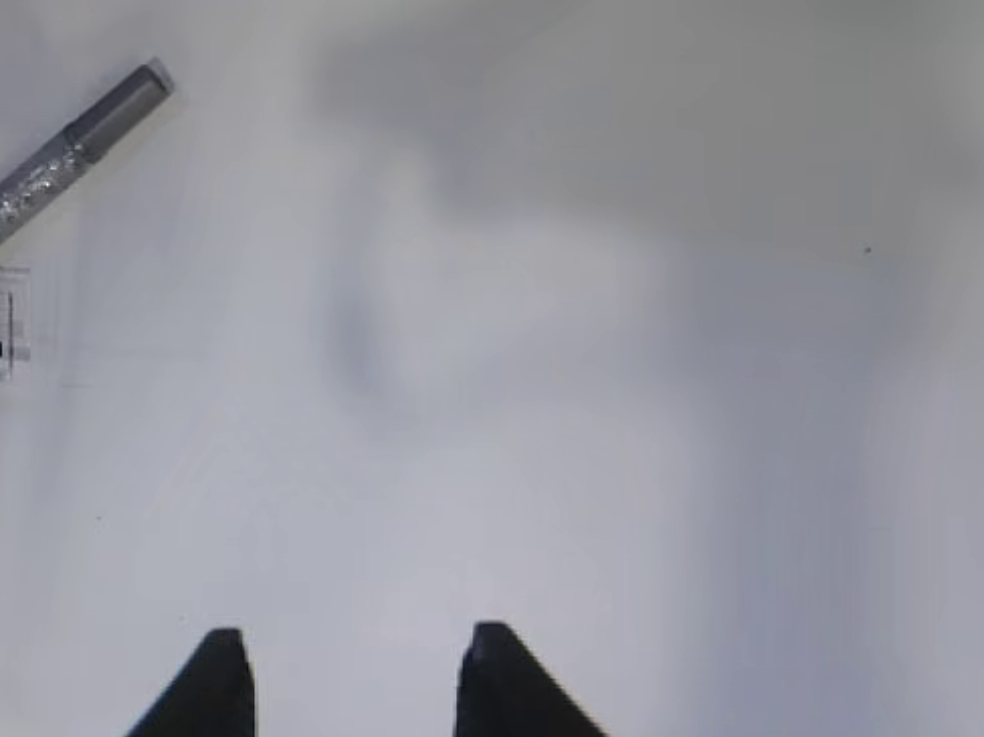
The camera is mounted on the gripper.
Test item: indicate whether the silver glue pen at 91,136 is located left or right of the gripper.
=> left
How far in front of the tool tip does the silver glue pen at 91,136 sit along the gripper's axis, ignoring sideways offset (mm)? Digits only.
=> 224
